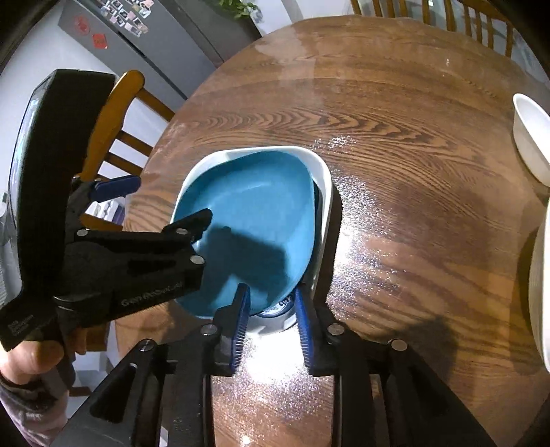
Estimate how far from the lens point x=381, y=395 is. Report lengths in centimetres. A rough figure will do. 10 centimetres.
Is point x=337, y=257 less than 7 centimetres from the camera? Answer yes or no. No.
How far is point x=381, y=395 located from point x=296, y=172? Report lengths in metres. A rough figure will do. 0.17 metres.
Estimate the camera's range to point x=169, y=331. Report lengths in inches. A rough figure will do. 7 inches.
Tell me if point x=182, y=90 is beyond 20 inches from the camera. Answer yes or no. Yes.
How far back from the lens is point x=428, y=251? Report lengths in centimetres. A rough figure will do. 12 centimetres.
